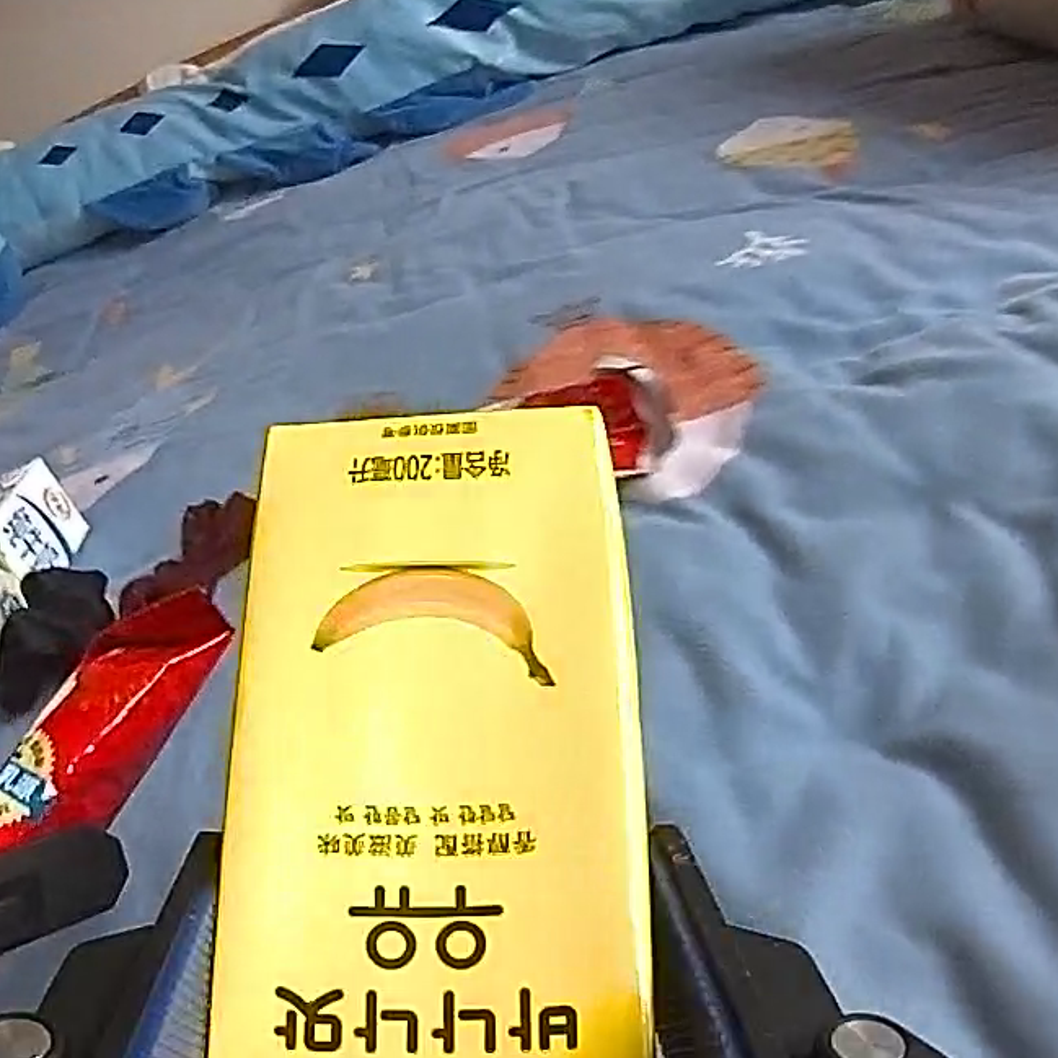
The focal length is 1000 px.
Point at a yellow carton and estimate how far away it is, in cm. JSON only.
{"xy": [429, 1044], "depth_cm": 9.6}
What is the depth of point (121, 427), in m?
0.656
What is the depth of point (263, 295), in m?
0.799
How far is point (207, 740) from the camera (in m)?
0.347
